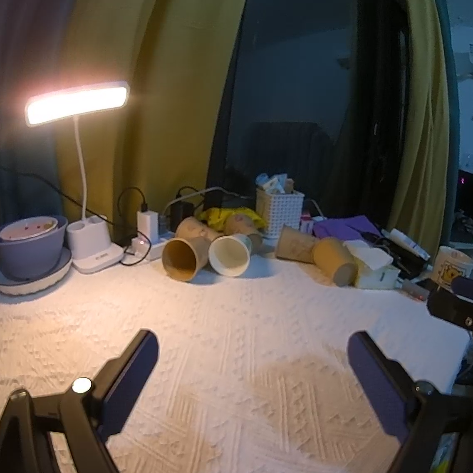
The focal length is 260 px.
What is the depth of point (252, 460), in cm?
16.1
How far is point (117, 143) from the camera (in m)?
0.390
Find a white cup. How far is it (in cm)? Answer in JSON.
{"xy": [228, 252], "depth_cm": 43.5}
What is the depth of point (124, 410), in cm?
7.3
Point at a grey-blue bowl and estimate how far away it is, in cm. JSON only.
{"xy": [32, 258], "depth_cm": 28.8}
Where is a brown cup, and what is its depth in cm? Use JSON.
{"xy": [332, 258], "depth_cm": 43.8}
